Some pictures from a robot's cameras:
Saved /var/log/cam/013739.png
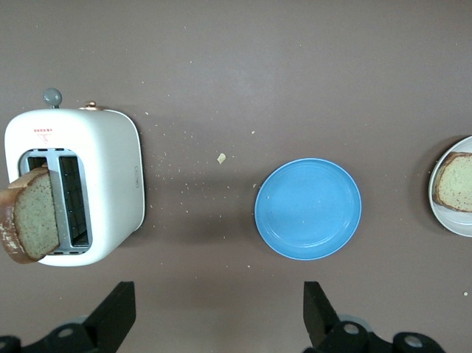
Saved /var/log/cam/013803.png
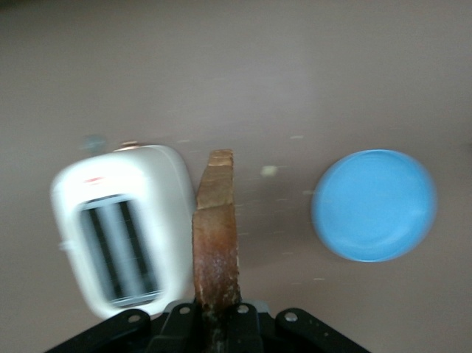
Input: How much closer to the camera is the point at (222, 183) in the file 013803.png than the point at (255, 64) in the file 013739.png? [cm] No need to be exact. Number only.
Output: 36
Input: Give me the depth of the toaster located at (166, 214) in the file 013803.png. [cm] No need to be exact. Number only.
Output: 37
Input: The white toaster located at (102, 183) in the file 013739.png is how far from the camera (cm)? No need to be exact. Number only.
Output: 39
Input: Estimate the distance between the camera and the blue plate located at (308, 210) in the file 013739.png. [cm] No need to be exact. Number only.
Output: 55
